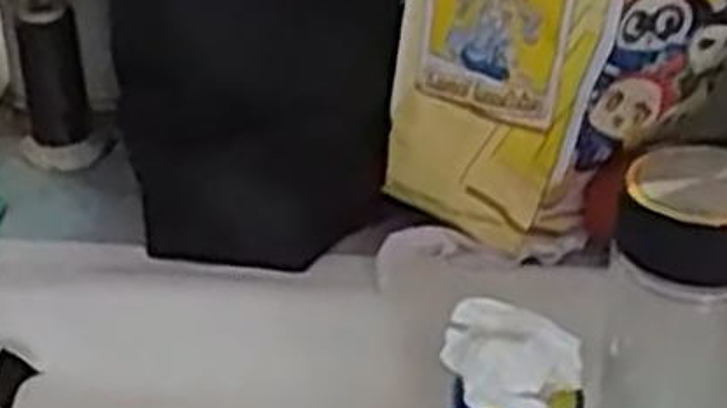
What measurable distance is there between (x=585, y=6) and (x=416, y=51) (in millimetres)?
109

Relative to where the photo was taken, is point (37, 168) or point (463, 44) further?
point (37, 168)

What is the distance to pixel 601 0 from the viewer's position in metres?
0.79

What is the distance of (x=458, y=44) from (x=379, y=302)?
161 millimetres

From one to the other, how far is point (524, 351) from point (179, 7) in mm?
388

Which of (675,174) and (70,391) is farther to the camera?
(70,391)

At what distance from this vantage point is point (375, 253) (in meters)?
0.88

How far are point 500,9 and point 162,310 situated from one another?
10.72 inches

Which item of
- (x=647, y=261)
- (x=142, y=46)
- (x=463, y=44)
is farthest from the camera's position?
(x=142, y=46)

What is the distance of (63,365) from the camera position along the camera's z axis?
2.812 feet

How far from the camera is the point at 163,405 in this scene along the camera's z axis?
82.0cm

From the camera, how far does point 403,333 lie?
0.81m

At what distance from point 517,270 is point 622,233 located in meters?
0.23

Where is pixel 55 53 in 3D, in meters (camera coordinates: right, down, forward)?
(-0.217, -0.106, 0.966)

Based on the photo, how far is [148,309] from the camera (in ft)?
2.77

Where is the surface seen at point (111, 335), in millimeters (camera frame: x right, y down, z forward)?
(-156, 81, 849)

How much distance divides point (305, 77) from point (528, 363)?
308 mm

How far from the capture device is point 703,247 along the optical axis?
618 mm

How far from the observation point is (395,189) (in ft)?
2.92

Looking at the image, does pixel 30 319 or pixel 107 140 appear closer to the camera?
pixel 30 319

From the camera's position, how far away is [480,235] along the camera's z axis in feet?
2.84

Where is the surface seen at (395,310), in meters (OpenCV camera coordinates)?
(0.019, 0.064, 0.828)

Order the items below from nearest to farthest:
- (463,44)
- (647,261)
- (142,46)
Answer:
(647,261), (463,44), (142,46)
